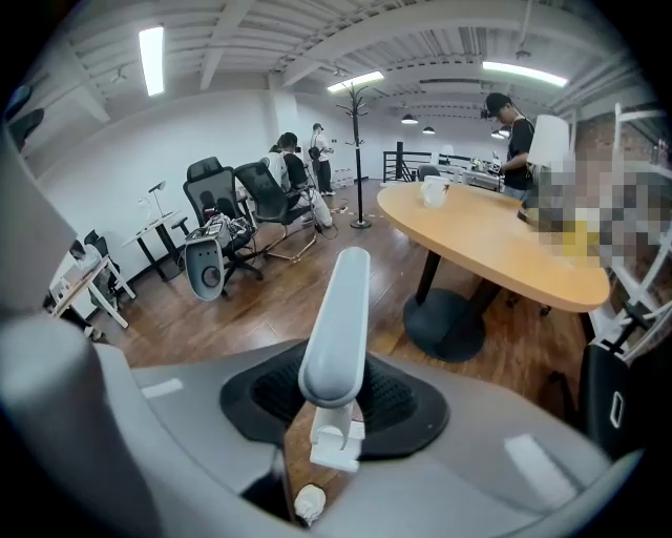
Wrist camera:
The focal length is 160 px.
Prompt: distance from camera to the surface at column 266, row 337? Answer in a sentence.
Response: The z-distance from the camera to the surface at column 266, row 337 is 0.88 m.

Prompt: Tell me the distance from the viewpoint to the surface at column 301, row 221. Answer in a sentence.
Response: The distance from the camera to the surface at column 301, row 221 is 2.34 m.

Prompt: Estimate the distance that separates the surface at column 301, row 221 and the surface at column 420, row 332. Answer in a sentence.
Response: Measured point to point, the surface at column 301, row 221 and the surface at column 420, row 332 are 2.12 m apart.

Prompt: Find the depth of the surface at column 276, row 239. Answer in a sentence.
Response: The estimated depth of the surface at column 276, row 239 from the camera is 1.98 m.

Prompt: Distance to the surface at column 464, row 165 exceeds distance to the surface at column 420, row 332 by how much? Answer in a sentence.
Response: Compared with the surface at column 420, row 332, the surface at column 464, row 165 is farther from the lens by 1.59 m.

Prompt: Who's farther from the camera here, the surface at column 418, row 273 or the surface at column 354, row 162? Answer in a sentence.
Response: Ranking the surface at column 418, row 273 and the surface at column 354, row 162 by depth, the farther comes out as the surface at column 354, row 162.

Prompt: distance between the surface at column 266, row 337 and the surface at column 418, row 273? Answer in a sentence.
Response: distance from the surface at column 266, row 337 to the surface at column 418, row 273 is roughly 1.21 m

